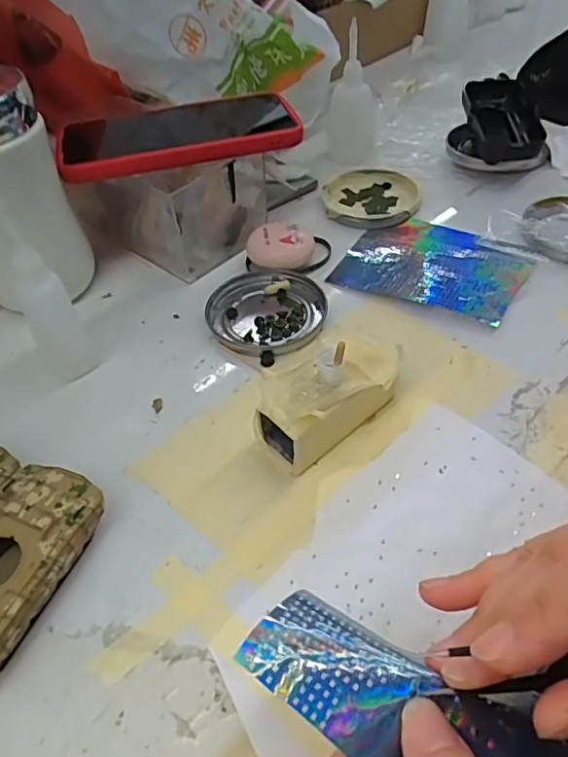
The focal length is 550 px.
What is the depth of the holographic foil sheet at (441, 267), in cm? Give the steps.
Edges: (352, 246), (519, 290)
Actual size: about 12.5 cm
Size in the image = sqrt((519 - 352)^2 + (290 - 246)^2) = 173 px
Distance from the camera = focal length * actual size / size in the image = 550 * 12.5 / 173 = 39.7 cm
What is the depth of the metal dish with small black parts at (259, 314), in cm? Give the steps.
Edges: (204, 314), (327, 314)
Actual size: about 8.2 cm
Size in the image = 327 - 204 = 123 px
Distance from the camera = focal length * actual size / size in the image = 550 * 8.2 / 123 = 36.7 cm
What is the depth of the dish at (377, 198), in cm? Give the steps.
Edges: (321, 198), (420, 198)
Actual size: about 8.3 cm
Size in the image = 420 - 321 = 99 px
Distance from the camera = focal length * actual size / size in the image = 550 * 8.3 / 99 = 46.1 cm
